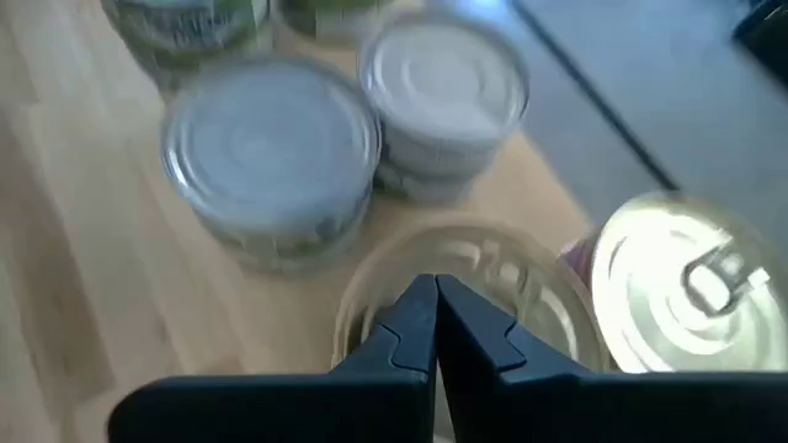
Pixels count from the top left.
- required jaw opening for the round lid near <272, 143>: 8.6 centimeters
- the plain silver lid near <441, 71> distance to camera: 19.4 centimeters
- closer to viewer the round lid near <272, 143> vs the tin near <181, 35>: The round lid
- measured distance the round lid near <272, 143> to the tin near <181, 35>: 8.8 centimeters
